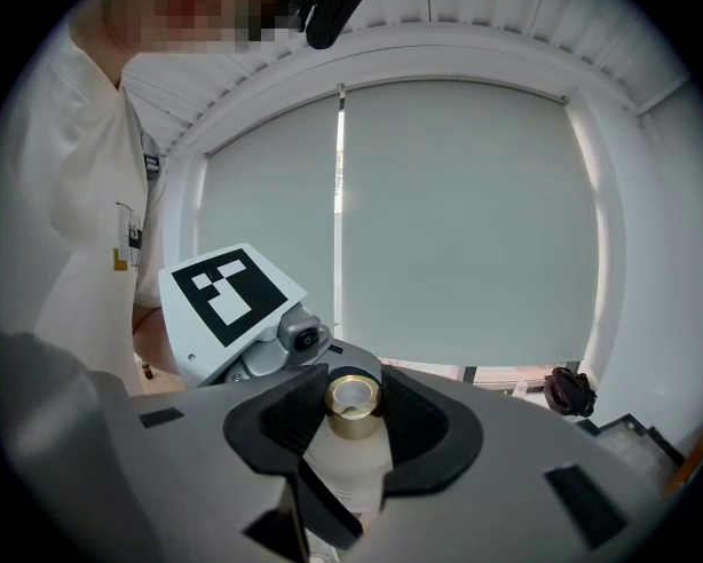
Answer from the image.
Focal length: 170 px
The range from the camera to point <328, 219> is 108.7 cm.
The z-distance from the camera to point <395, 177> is 92.4 cm.
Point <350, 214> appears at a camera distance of 103.5 cm.
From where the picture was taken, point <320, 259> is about 112.9 cm away.
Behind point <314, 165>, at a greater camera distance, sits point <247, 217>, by 24.1 cm.
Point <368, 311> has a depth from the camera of 105.6 cm.
